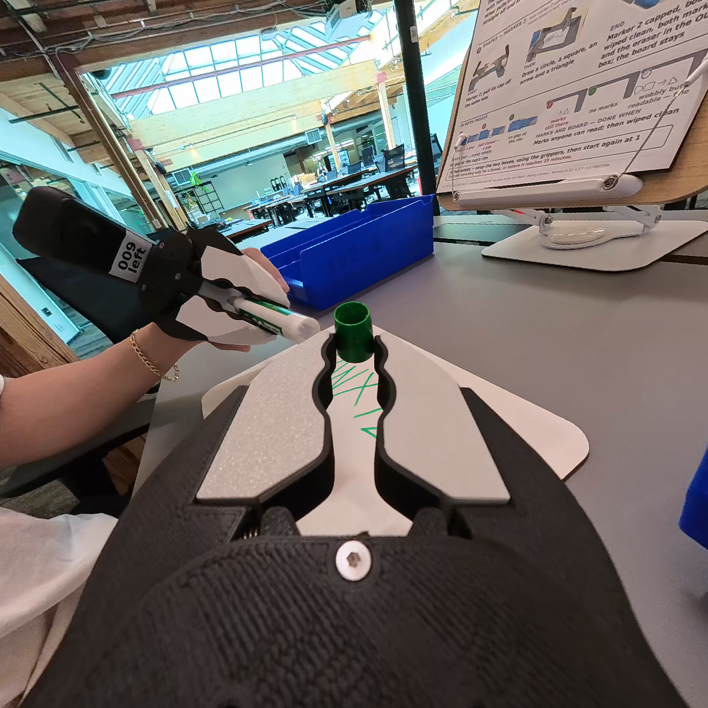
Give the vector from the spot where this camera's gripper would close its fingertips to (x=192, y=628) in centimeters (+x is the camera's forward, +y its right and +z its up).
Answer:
(-10.2, -2.4, -4.7)

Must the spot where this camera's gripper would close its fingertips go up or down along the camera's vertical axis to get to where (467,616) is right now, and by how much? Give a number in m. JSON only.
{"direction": "down", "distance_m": 0.046}

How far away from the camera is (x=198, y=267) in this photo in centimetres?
25.0

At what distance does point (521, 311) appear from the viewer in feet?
1.070

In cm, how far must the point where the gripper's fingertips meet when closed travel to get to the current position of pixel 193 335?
15.6

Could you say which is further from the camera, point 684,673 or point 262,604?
point 684,673

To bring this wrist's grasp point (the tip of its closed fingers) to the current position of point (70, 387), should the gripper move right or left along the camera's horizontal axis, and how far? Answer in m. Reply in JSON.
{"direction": "left", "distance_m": 0.295}

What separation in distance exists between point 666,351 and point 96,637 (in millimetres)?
331

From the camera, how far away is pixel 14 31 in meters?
3.176

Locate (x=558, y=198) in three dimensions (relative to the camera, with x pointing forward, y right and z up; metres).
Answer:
(0.316, 0.217, 0.165)

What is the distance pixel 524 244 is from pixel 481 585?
541 mm

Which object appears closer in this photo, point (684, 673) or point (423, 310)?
point (684, 673)

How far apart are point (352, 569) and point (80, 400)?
386 millimetres

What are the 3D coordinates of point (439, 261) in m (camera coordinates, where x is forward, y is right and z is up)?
(0.541, 0.155, 0.168)

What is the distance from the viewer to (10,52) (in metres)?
3.245

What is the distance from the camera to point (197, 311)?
0.237 m

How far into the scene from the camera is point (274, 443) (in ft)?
0.247

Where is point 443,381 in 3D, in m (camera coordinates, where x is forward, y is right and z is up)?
(0.097, 0.029, -0.009)

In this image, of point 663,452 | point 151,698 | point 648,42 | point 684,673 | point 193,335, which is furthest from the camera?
point 648,42

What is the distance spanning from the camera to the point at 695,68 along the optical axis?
0.768 feet

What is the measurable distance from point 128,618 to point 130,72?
7018mm

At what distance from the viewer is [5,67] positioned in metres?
3.328

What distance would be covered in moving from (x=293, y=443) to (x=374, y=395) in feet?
0.667

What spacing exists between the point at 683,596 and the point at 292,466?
0.171 meters

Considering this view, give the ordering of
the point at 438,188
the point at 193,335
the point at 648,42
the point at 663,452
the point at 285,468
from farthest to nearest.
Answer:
1. the point at 438,188
2. the point at 648,42
3. the point at 193,335
4. the point at 663,452
5. the point at 285,468

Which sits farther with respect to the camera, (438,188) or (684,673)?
(438,188)

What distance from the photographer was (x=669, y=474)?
6.17 inches
